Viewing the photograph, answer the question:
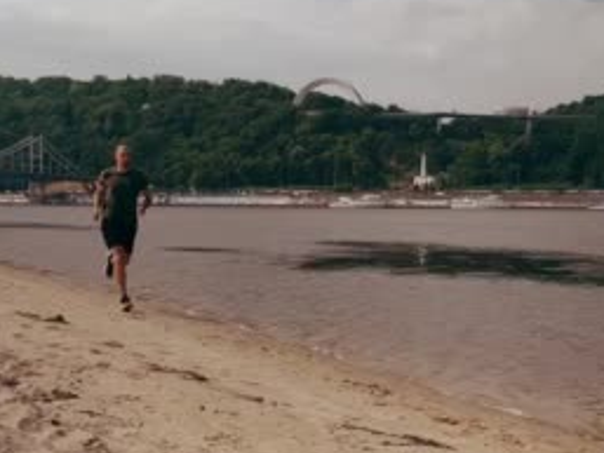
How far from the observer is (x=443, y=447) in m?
6.64

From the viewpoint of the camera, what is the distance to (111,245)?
45.4 feet

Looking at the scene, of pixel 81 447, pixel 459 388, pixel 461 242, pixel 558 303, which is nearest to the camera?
pixel 81 447

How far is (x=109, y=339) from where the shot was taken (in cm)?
1046

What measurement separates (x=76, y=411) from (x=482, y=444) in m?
3.05

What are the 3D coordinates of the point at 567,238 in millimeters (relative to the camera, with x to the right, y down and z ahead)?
(17223, 791, 57110)

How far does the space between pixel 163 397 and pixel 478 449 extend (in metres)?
2.45

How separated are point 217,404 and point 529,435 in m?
2.77

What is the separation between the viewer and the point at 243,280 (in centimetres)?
2488

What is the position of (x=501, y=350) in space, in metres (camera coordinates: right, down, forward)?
(3.01, 1.89, 13.41)

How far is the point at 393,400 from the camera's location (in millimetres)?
8957

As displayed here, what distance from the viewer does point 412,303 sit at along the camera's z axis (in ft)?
63.4

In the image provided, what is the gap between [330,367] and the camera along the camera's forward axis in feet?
36.8

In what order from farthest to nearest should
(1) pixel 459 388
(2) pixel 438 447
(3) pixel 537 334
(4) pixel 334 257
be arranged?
(4) pixel 334 257 > (3) pixel 537 334 > (1) pixel 459 388 > (2) pixel 438 447

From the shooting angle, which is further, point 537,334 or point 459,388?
point 537,334

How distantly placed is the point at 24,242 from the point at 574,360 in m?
35.7

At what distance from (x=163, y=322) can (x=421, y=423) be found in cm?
670

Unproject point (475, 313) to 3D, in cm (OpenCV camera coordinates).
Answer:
(351, 176, 1799)

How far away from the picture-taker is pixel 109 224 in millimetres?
13446

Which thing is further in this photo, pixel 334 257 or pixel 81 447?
pixel 334 257

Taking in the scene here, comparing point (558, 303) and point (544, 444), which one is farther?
point (558, 303)

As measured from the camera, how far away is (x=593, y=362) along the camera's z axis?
486 inches

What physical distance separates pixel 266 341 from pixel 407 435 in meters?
6.48
